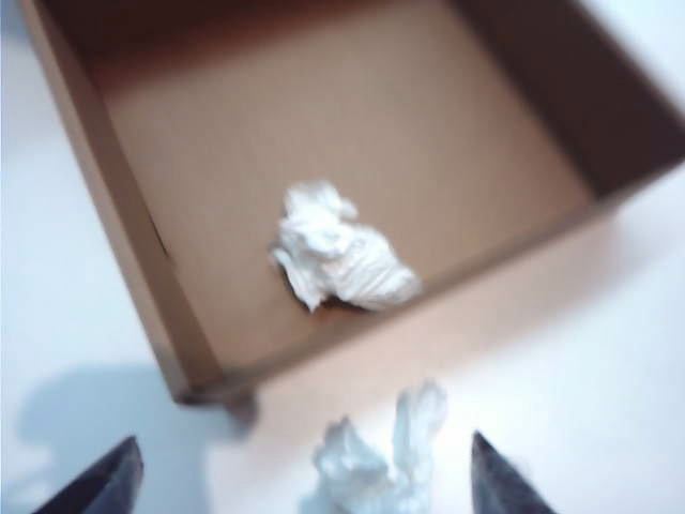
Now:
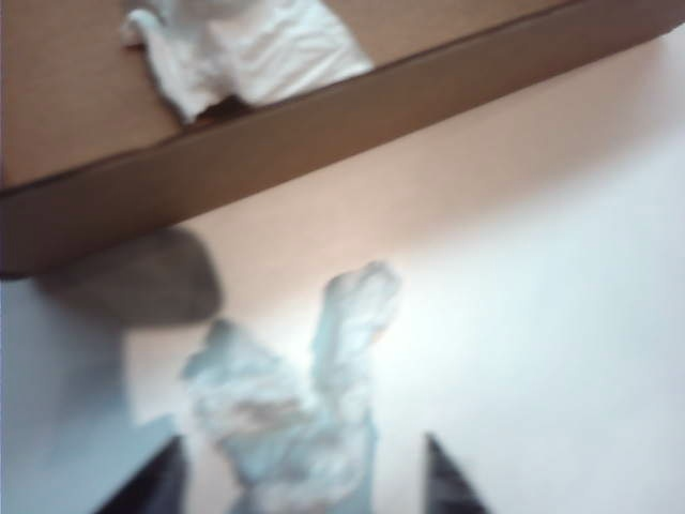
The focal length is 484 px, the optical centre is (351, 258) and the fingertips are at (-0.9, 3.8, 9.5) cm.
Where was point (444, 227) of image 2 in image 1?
[474, 355]
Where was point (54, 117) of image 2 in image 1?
[234, 314]
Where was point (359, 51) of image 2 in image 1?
[401, 264]
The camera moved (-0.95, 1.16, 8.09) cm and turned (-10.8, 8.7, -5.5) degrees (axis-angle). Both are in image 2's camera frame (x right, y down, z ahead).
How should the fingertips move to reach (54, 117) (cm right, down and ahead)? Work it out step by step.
In image 1: (234, 314)
Lens distortion: small
With the camera's turn undone = (234, 314) rotated by (10.8, -8.7, 5.5) degrees = (152, 207)
Parallax in x = 152 - 54 = 98 px
Pixels from centre = 152 - 351 = -199 px
Depth = (focal length * move right - pixels from centre * move ahead) / parallax = (484 * (-0.95) - (-199) * 8.09) / 98 = (-459.8 - (-1609.91)) / 98 = 1150.11 / 98 = 11.7 cm
Right of the camera = (x - centre x) * depth / focal length = (54 - 351) * 11.7 / 484 = -7.2 cm
Down from the camera = (y - centre y) * depth / focal length = (117 - 258) * 11.7 / 484 = -3.4 cm
From the fingertips = (right, down, depth) - fingertips = (-7.2, -3.4, 11.7) - (-0.9, 3.8, 9.5) = (-6.3, -7.2, 2.2) cm
Is that point where the fingertips would close? no
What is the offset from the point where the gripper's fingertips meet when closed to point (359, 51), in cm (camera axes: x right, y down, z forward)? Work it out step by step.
In image 1: (401, 264)
Lens distortion: small
With the camera's turn undone = (401, 264) rotated by (10.8, -8.7, 5.5) degrees = (331, 173)
Parallax in y = 173 - 51 = 122 px
Pixels from centre = 173 - 258 = -85 px
Depth = (focal length * move down - pixels from centre * move ahead) / parallax = (484 * 1.16 - (-85) * 8.09) / 122 = (561.44 - (-687.65)) / 122 = 1249.09 / 122 = 10.2 cm
Right of the camera = (x - centre x) * depth / focal length = (359 - 351) * 10.2 / 484 = 0.2 cm
Down from the camera = (y - centre y) * depth / focal length = (51 - 258) * 10.2 / 484 = -4.4 cm
From the fingertips = (right, down, depth) - fingertips = (0.2, -4.4, 10.2) - (-0.9, 3.8, 9.5) = (1.1, -8.2, 0.7) cm
Is that point where the fingertips would close? no
